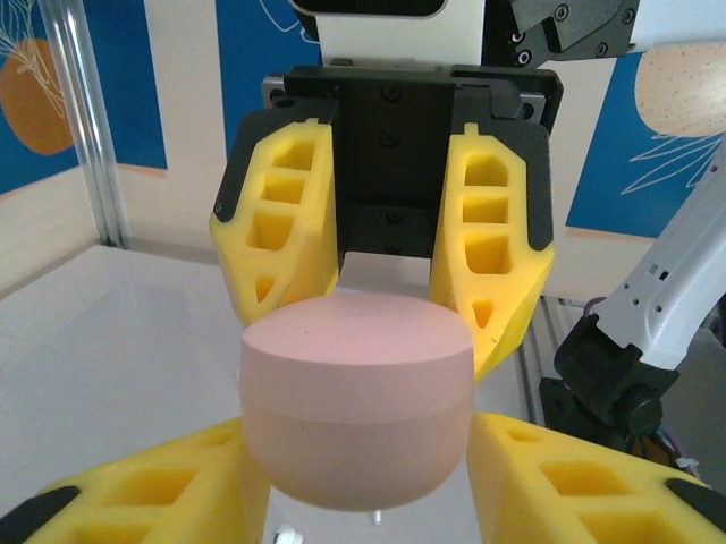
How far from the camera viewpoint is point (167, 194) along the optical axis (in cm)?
78.6

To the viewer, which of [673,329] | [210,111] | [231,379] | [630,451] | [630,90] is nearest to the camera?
[673,329]

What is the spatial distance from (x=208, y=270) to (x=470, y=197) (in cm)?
68.0

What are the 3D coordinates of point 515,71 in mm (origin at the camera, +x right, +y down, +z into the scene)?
(47, -62, 138)

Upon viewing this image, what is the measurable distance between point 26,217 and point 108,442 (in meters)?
0.43

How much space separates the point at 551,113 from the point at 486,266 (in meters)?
0.07

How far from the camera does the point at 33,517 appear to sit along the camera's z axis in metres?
0.06

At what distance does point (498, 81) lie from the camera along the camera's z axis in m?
0.13

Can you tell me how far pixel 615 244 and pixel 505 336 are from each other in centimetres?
67.5

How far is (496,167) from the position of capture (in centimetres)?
11.4

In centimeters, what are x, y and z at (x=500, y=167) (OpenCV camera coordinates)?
(3.5, -2.6, 11.3)

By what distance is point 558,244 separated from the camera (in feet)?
2.26

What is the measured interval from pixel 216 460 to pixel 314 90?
10.7cm

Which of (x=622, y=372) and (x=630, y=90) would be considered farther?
(x=630, y=90)

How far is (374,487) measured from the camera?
0.213 feet

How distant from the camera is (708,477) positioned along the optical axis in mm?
457

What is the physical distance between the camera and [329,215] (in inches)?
4.74

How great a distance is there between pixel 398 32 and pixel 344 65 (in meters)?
0.02

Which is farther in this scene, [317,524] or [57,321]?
[57,321]

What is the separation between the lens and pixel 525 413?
505 millimetres

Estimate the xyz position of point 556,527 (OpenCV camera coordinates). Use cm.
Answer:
(2.4, 3.1, 5.4)

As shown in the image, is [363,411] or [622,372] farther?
[622,372]

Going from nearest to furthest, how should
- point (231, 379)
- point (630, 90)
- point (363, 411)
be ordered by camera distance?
point (363, 411) < point (231, 379) < point (630, 90)
